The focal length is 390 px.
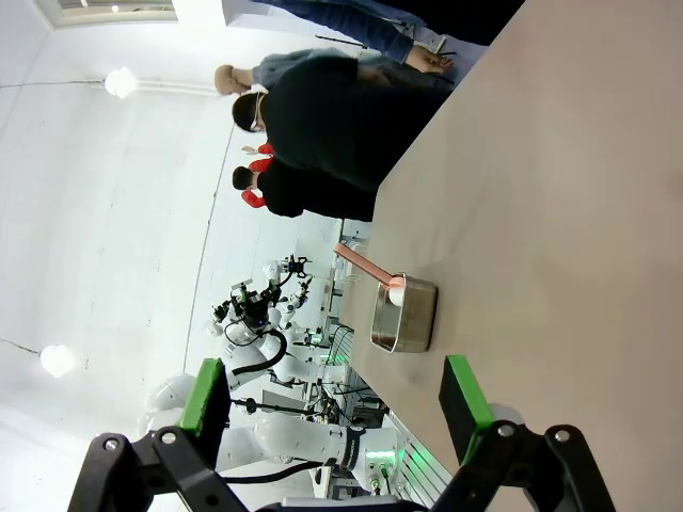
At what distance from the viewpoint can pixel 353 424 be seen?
6.685 feet

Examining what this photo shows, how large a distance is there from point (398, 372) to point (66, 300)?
454.0 cm

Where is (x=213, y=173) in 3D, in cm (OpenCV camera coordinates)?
(-162.1, -111.8, 458.7)

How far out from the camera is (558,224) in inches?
12.19

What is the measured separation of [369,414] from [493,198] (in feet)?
6.687

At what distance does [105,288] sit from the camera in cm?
398.4

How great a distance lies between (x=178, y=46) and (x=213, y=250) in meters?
2.482

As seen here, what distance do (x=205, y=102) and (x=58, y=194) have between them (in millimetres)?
2212

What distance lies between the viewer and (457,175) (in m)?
0.580

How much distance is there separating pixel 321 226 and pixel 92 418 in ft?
12.783

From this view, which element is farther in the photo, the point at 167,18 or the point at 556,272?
the point at 167,18

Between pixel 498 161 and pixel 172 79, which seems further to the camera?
pixel 172 79

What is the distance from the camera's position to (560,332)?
0.926ft

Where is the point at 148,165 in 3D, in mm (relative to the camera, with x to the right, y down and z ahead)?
(-2381, -1184, 4236)

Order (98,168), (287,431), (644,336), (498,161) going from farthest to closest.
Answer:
(98,168) → (287,431) → (498,161) → (644,336)

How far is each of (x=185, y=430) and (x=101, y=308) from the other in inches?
189.13

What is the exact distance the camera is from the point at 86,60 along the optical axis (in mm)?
3492

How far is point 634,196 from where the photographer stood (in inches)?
8.56

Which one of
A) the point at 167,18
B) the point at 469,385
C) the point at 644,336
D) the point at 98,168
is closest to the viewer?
the point at 469,385

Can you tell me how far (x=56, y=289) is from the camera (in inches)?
144.59

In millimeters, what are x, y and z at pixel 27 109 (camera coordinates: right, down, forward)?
(-3978, -1929, 3404)

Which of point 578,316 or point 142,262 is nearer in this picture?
point 578,316

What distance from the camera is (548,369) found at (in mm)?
287
